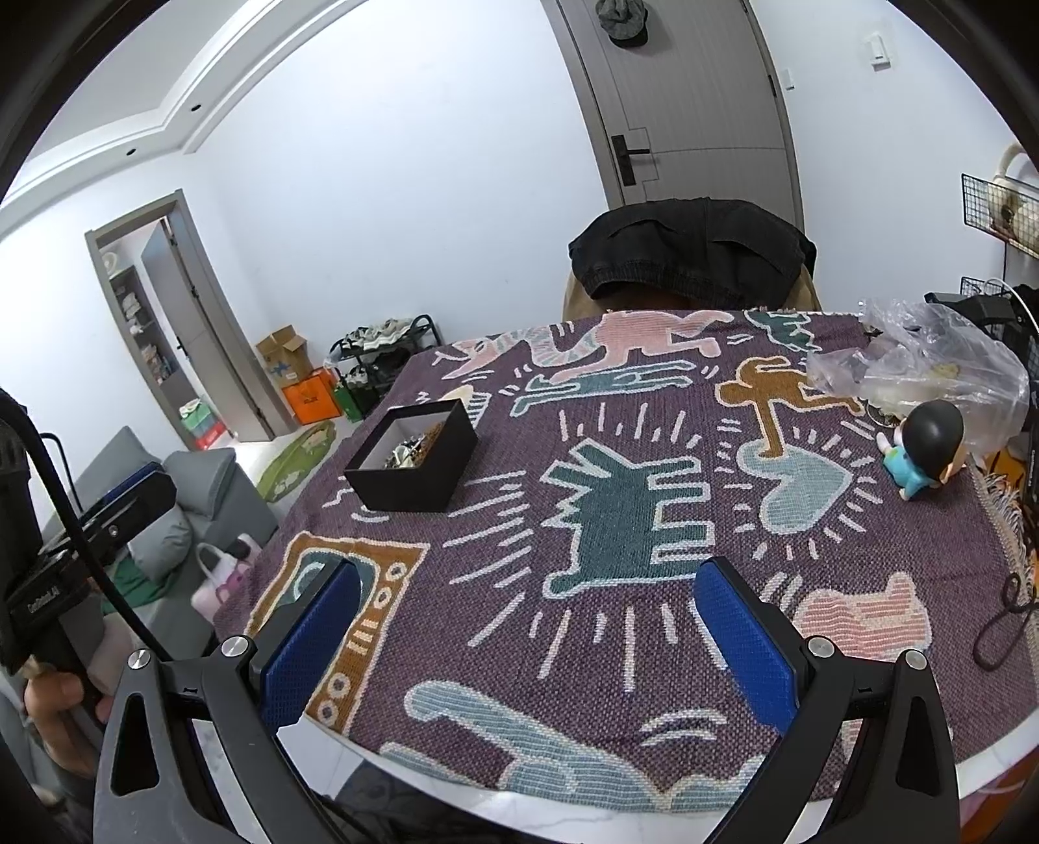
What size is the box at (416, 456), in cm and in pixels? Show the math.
Physical span ~ 13.2 cm
Endpoints: (354, 456), (471, 456)
Apparent span = 471 - 354 = 117 px
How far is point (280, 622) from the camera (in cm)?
7.3
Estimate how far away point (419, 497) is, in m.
0.381
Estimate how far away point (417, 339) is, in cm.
192.8
